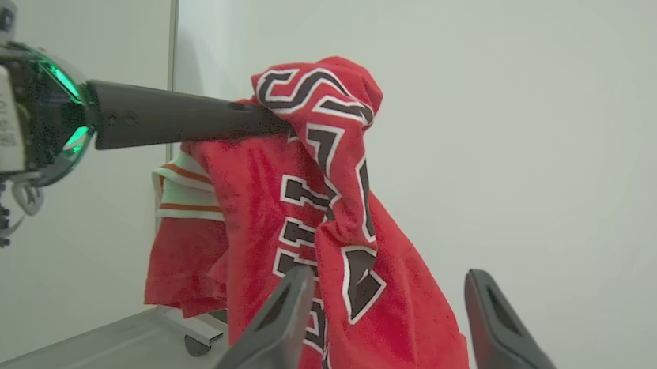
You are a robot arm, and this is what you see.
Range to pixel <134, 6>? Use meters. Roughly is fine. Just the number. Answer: 0.80
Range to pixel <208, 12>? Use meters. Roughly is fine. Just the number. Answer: 1.02
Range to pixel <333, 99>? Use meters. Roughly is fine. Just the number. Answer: 0.17
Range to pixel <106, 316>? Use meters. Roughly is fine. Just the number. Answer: 0.87
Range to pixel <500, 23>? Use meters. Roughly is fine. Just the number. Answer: 0.63
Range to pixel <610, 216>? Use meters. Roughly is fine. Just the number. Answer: 0.53
